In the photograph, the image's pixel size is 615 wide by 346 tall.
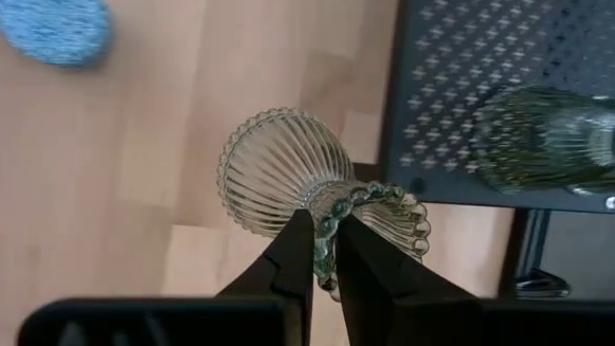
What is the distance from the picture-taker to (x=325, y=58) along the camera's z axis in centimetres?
31.2

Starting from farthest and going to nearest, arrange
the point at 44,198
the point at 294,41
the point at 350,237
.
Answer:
the point at 294,41 > the point at 44,198 > the point at 350,237

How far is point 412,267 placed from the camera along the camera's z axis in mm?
72

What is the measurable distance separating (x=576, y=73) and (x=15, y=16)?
357 mm

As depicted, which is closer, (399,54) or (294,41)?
(399,54)

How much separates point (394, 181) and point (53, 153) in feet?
0.80

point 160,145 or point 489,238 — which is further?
point 489,238

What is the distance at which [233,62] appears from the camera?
11.18 inches

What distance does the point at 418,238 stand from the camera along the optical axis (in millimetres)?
111

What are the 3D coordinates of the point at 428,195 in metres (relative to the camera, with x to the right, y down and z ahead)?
(0.070, 0.013, 0.202)

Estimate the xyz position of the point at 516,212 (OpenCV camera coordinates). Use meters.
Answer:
(0.247, 0.047, 0.416)

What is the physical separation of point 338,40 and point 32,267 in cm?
31.1

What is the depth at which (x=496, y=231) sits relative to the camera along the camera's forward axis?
0.41 meters

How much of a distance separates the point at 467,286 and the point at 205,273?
29.6 cm

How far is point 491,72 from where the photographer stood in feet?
0.68

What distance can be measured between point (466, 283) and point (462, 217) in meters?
0.08

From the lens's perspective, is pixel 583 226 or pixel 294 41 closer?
pixel 294 41

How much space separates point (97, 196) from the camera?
25.9 centimetres

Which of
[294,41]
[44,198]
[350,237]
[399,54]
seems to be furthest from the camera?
[294,41]

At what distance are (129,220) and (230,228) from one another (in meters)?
0.08

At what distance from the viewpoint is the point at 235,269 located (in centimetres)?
30.5

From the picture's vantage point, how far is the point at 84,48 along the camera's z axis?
21.3 cm

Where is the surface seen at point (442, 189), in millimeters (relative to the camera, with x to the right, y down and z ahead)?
(79, 10, 205)
